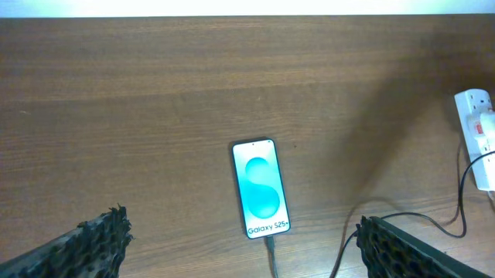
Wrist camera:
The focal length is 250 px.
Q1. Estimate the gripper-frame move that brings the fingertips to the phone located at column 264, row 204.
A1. Right 2.7 centimeters, down 20.9 centimeters, forward 25.7 centimeters

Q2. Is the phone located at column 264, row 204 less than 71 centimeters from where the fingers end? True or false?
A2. True

